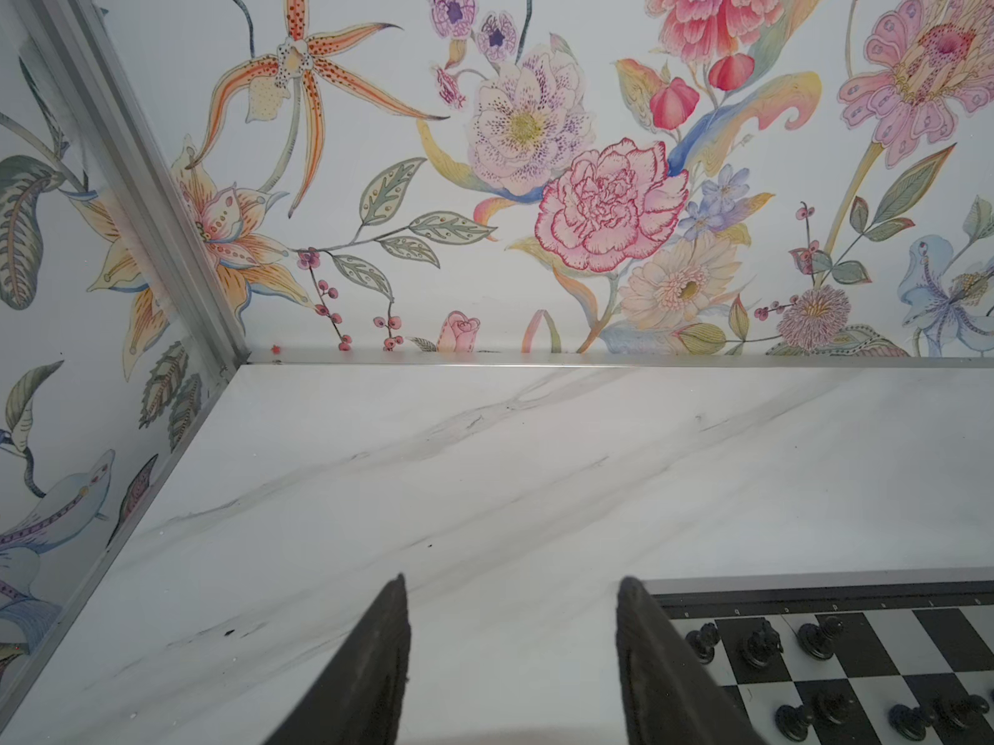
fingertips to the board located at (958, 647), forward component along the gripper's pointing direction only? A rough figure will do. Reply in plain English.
10 cm from the fingertips.
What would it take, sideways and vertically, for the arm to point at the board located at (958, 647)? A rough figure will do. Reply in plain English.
Move 30 cm to the right and 19 cm down.
